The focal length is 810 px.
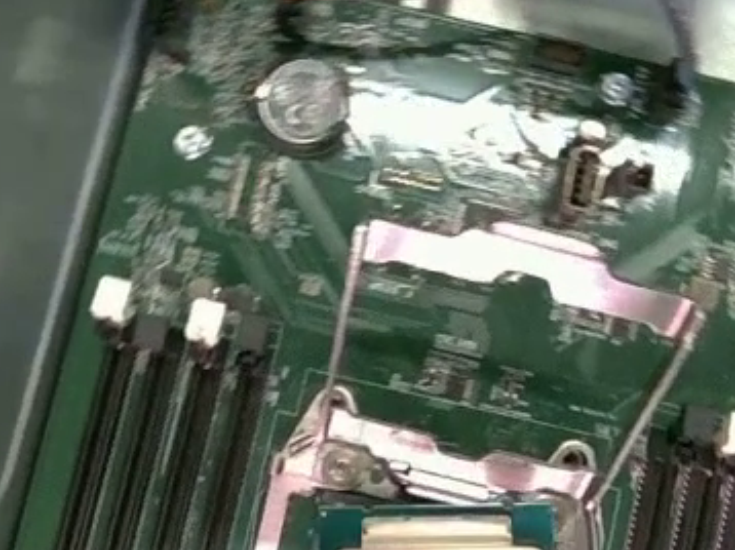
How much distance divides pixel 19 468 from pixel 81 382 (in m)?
0.022

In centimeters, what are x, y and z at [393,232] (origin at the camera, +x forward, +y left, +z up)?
(18.6, -0.6, 1.0)

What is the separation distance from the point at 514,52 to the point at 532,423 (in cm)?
8.8

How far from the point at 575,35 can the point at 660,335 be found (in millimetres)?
80

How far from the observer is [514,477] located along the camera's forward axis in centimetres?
17.3

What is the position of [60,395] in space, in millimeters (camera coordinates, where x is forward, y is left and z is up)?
(186, 70, -27)

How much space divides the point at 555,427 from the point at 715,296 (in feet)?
0.159

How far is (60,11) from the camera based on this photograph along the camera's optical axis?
0.156 metres

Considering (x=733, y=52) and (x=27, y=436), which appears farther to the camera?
(x=733, y=52)

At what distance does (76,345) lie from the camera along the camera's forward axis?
0.187m

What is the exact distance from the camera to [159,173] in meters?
0.192

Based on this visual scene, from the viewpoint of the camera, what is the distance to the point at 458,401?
0.185 meters

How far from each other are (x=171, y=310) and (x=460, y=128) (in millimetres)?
80

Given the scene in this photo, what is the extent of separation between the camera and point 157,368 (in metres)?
0.182

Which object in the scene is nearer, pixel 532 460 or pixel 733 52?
pixel 532 460

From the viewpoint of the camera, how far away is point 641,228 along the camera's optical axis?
0.188m

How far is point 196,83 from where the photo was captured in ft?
0.637

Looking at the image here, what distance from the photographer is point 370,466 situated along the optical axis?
0.178m

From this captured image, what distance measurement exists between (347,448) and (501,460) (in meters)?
0.033

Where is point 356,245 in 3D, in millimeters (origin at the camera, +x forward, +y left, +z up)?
(187, 2, 7)
